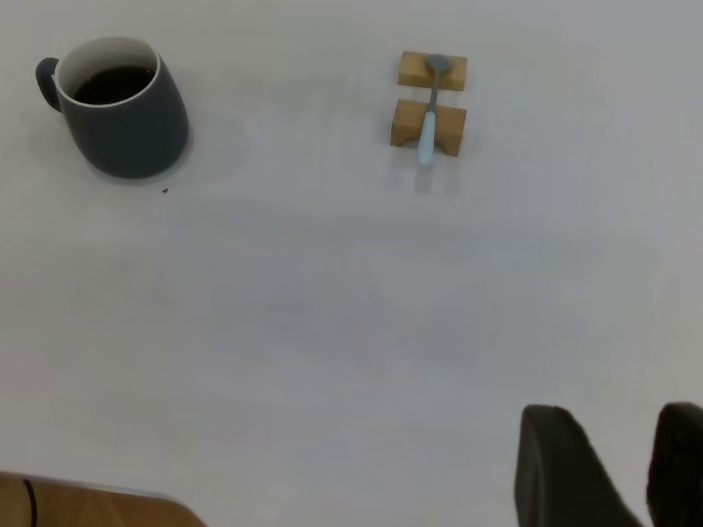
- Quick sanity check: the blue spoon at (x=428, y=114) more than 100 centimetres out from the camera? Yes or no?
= no
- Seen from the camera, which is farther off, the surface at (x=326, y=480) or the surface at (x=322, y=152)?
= surface at (x=322, y=152)
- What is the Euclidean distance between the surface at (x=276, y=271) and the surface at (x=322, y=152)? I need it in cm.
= 12.7
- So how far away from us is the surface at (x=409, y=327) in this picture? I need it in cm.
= 50.9
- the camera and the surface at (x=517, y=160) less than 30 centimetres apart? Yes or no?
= no
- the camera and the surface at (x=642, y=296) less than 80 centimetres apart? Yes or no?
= yes
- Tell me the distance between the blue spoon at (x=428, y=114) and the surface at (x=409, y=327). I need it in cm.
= 18.8
